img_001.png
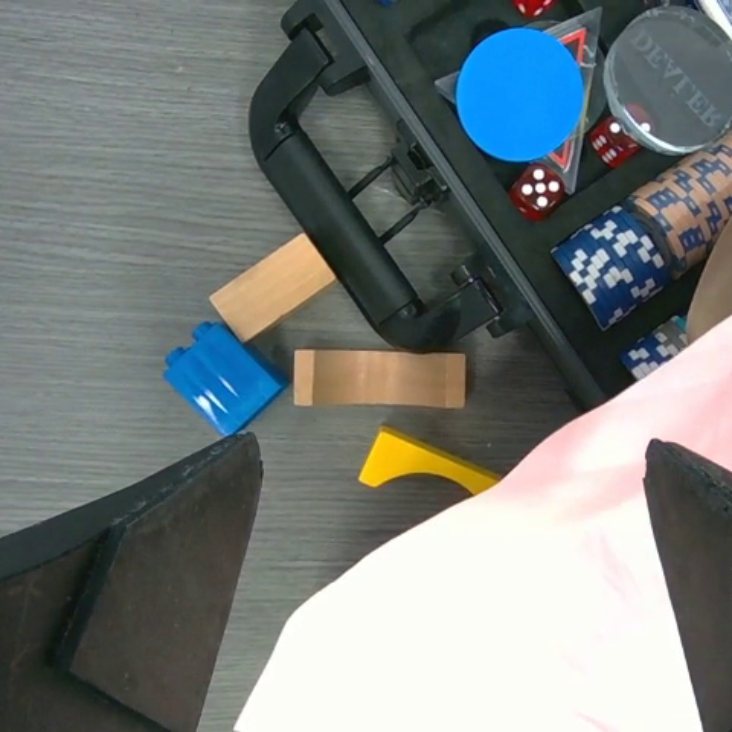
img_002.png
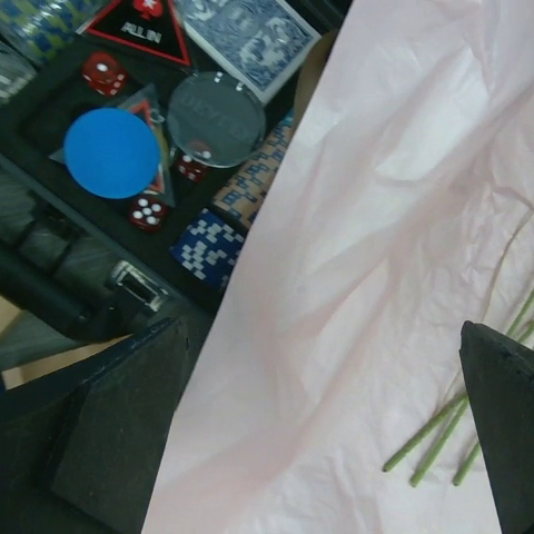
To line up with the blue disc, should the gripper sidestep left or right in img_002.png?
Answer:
left
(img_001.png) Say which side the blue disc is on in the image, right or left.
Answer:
right
